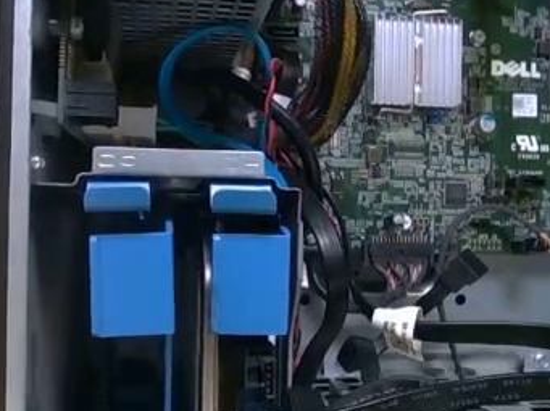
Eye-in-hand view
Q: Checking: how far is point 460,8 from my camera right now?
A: 32.0 centimeters.
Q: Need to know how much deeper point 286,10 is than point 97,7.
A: 11.5 centimeters.
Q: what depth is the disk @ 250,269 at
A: 16.4 centimeters.
